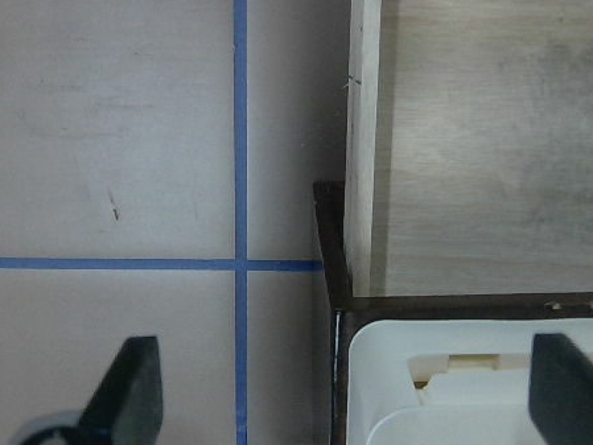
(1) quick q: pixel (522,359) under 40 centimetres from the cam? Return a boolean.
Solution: True
